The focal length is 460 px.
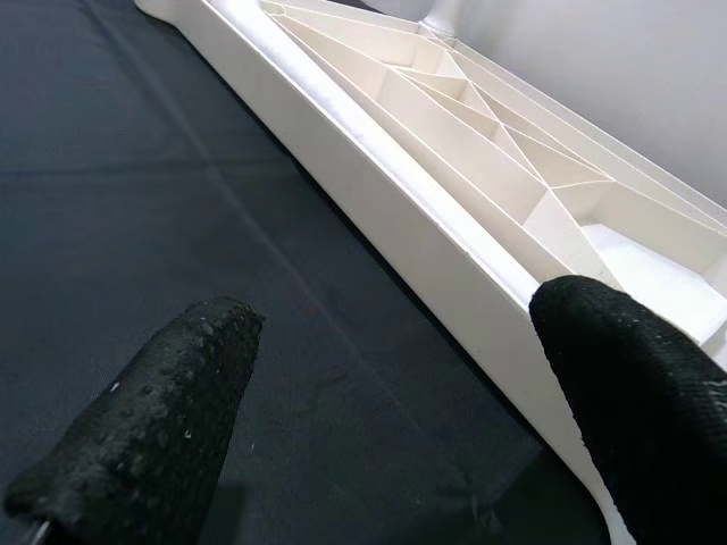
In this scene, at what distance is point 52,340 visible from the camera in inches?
5.36

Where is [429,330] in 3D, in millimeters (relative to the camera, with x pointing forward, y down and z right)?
(194, 26, 27)

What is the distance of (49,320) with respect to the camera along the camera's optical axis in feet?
0.46

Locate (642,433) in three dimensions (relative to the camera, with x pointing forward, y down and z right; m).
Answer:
(0.066, 0.024, 0.040)

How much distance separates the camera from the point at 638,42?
489 millimetres

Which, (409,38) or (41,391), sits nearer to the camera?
(41,391)

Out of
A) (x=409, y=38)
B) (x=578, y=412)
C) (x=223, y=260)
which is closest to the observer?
(x=578, y=412)

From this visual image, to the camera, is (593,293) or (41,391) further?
(41,391)

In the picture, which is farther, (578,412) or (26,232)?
(26,232)

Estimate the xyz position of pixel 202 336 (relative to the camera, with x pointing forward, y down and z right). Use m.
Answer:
(0.077, 0.011, -0.028)

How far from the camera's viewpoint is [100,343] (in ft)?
0.46

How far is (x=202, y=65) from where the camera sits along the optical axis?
1.074ft

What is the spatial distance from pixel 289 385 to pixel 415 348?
56mm

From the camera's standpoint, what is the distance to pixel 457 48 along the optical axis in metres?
0.55

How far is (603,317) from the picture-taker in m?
0.08

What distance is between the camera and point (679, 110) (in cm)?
47.7

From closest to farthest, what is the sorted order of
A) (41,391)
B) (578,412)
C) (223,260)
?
(578,412) → (41,391) → (223,260)

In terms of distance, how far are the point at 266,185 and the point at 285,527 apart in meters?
0.17

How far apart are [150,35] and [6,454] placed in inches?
12.55

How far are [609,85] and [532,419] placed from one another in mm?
480

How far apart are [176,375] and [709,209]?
46.5 cm

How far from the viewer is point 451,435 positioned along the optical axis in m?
0.16

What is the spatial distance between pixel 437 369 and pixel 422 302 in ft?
0.12
